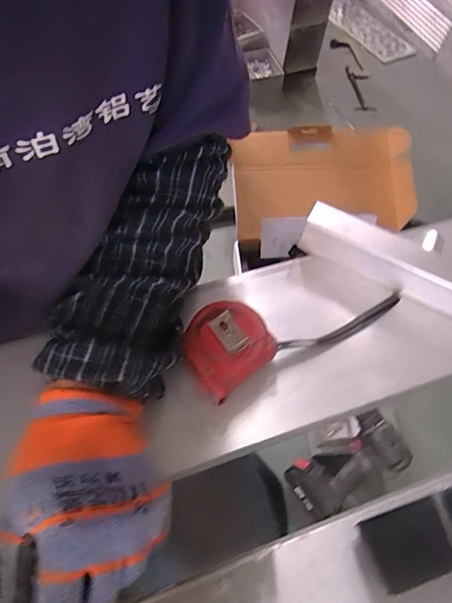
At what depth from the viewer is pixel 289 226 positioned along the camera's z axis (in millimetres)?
1033

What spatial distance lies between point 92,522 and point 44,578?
32 mm

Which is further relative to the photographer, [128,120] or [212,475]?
[212,475]

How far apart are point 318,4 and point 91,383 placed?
153.3cm

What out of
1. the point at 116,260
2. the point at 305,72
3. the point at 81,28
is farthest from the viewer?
the point at 305,72

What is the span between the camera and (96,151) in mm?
241

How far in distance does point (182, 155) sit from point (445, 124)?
1.45 m

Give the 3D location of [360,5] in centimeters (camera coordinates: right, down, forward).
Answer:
(54.8, -120.4, 168.9)

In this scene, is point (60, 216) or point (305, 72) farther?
point (305, 72)

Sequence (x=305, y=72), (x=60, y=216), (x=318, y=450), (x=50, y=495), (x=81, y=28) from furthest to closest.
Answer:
(x=305, y=72), (x=318, y=450), (x=60, y=216), (x=50, y=495), (x=81, y=28)

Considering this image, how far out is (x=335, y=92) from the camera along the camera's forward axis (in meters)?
1.46

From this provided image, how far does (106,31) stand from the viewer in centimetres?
19.3

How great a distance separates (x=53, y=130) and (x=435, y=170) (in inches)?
59.58

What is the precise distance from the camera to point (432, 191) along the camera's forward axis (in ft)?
4.68

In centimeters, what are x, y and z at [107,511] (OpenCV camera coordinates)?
(-6.6, 11.8, 23.3)

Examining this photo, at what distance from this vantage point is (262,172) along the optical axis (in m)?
1.10

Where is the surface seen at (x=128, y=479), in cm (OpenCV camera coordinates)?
(-6.0, 10.8, 25.2)

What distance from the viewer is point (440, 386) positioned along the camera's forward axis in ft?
2.95

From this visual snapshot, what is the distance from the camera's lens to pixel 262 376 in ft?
1.16

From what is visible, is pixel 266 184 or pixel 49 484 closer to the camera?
pixel 49 484

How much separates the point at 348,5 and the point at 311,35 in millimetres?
468

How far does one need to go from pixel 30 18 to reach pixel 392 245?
31.5 cm

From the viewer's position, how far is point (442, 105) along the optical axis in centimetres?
143.5
